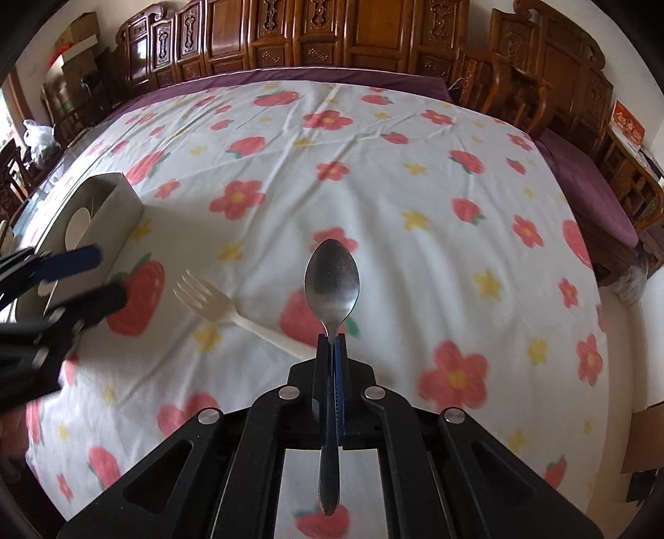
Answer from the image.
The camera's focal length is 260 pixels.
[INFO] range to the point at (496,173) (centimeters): 26
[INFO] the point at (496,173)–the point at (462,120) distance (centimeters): 15
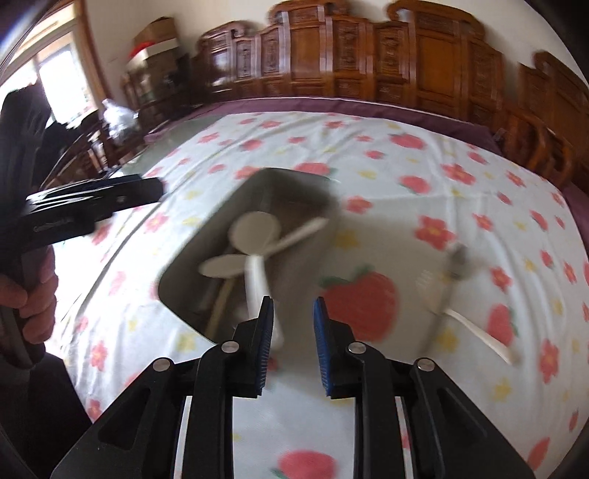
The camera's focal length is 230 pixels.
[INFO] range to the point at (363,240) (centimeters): 26
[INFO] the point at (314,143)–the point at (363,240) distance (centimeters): 27
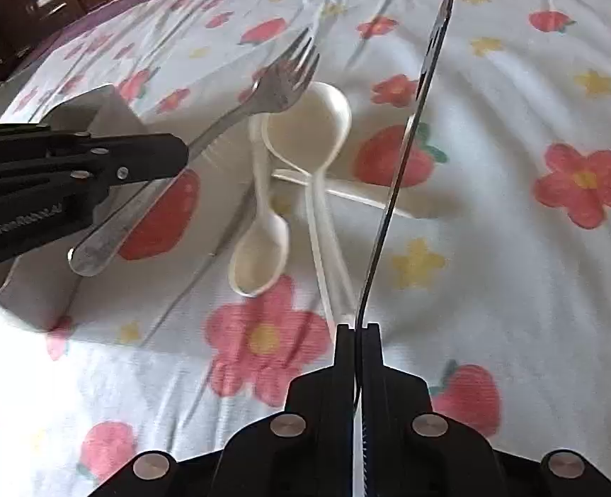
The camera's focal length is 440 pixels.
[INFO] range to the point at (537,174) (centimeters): 20
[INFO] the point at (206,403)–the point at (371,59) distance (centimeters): 26
